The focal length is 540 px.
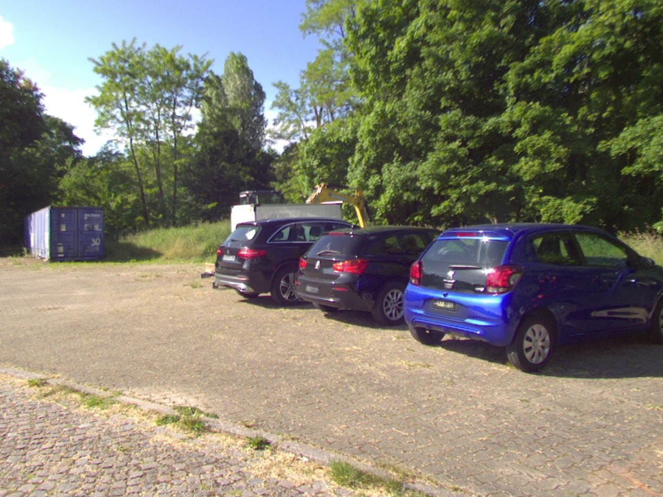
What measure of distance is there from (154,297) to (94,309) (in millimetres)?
1811

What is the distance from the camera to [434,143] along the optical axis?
74.2ft

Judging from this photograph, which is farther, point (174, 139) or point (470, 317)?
point (174, 139)

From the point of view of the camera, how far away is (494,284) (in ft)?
18.5

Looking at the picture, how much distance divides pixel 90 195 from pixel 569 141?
140ft

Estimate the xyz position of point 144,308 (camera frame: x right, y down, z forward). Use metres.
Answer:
(-3.68, 1.16, 10.14)

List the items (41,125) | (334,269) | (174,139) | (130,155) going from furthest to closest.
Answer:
1. (174,139)
2. (130,155)
3. (41,125)
4. (334,269)

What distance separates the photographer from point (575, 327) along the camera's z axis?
235 inches

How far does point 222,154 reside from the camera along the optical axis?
41.1 m

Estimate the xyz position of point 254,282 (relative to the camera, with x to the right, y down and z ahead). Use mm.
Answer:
(-1373, 582, 9381)

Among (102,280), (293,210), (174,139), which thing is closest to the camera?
(293,210)

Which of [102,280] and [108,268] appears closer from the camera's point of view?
[102,280]

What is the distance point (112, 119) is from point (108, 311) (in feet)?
116

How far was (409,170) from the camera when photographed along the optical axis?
23.5 m

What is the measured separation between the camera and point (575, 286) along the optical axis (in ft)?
19.6

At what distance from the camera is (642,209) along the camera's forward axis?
19987 millimetres

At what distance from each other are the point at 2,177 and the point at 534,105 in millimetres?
33642

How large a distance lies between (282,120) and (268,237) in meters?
30.0

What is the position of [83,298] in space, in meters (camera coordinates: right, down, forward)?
(-6.08, 1.21, 12.48)

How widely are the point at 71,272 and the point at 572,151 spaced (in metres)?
18.8

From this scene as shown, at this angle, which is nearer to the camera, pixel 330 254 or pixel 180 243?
pixel 330 254

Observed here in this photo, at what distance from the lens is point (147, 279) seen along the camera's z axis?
1612cm

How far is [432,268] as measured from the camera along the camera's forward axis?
21.1ft
